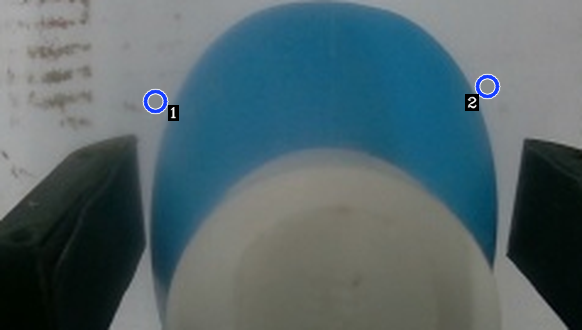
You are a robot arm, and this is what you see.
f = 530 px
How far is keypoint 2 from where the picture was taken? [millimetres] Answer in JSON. {"value_mm": 232}
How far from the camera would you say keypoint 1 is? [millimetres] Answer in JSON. {"value_mm": 236}
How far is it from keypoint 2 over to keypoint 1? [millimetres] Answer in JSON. {"value_mm": 147}
